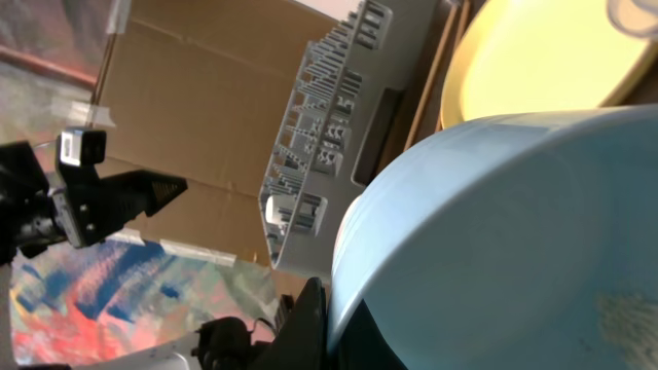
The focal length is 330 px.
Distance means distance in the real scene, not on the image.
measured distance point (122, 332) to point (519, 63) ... 125.0 cm
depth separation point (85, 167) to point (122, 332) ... 65.9 cm
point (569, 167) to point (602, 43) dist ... 16.7 cm
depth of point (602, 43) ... 21.2 cm
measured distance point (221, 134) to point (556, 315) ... 96.6 cm
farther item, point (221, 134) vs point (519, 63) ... point (221, 134)
